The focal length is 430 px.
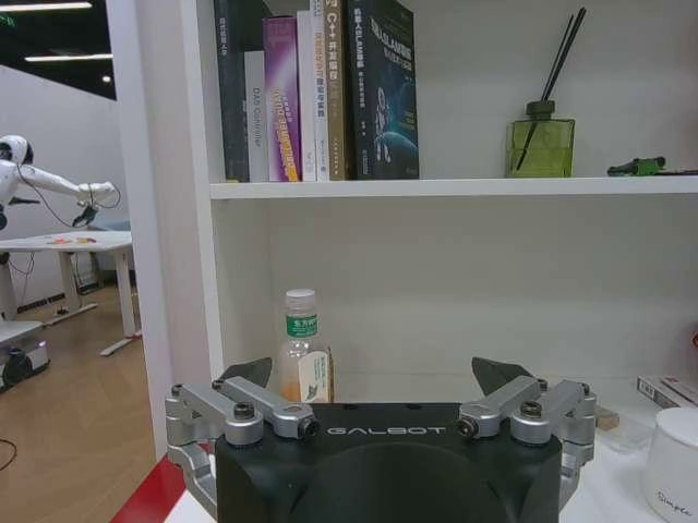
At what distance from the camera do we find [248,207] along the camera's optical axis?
56.9 cm

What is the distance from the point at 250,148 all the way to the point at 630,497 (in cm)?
61.0

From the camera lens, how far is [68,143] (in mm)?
4388

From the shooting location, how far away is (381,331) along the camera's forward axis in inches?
30.45

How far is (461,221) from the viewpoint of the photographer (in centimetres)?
72.4

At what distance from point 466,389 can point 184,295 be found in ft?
1.75

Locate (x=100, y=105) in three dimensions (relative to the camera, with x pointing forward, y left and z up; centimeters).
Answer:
(486.0, 287.7, 187.4)

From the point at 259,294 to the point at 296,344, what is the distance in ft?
0.57

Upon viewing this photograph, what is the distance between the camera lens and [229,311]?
569 millimetres

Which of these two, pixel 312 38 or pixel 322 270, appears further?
pixel 322 270

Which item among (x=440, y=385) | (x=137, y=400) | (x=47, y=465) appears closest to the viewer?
(x=440, y=385)

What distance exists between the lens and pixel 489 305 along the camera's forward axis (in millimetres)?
746

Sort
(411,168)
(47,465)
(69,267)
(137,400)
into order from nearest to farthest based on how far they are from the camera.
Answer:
1. (411,168)
2. (47,465)
3. (137,400)
4. (69,267)

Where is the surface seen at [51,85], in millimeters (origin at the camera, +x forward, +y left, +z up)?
(3560, 2522, 1539)

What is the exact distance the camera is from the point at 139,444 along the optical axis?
6.173ft

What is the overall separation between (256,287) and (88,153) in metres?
4.97

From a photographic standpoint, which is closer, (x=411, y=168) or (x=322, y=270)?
(x=411, y=168)

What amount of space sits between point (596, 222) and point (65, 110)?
5.22 meters

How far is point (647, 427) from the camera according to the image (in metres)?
0.53

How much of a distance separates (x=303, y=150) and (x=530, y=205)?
0.39 m

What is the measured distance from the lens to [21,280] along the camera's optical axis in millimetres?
3977

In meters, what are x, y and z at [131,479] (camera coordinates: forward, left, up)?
(1.632, 0.848, -0.815)
